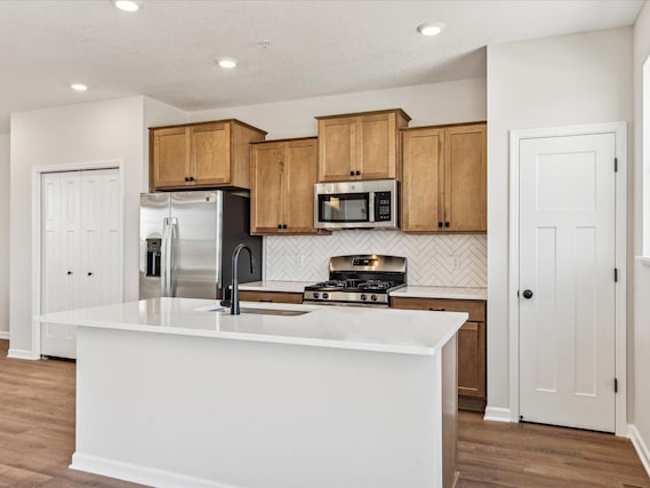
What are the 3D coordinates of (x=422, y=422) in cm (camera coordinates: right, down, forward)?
(40, 73, 210)

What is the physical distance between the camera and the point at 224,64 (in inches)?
163

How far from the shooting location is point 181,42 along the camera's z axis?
12.2ft

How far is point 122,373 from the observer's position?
9.04 feet

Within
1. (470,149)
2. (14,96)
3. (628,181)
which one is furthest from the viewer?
(14,96)

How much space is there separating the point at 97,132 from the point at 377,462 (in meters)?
4.51

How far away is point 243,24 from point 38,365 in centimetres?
414

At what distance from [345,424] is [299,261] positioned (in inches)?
121

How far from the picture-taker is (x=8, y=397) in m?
4.23

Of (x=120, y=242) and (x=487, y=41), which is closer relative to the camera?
(x=487, y=41)

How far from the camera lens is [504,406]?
3.69 metres

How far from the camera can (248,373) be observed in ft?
8.03

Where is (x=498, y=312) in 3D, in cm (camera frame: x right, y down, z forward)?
(127, 50, 372)

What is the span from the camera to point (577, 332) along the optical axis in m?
3.49

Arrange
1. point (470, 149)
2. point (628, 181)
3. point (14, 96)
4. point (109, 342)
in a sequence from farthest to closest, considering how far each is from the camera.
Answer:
point (14, 96) > point (470, 149) > point (628, 181) > point (109, 342)

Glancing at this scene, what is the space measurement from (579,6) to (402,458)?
2.81 m

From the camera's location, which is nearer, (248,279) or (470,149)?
(470,149)

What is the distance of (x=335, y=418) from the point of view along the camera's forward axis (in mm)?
2263

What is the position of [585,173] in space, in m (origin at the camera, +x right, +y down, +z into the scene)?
(1.78, -0.48, 3.47)

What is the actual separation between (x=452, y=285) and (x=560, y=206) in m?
1.31

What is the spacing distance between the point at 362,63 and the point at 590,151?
184 cm

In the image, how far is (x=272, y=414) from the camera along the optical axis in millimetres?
2401
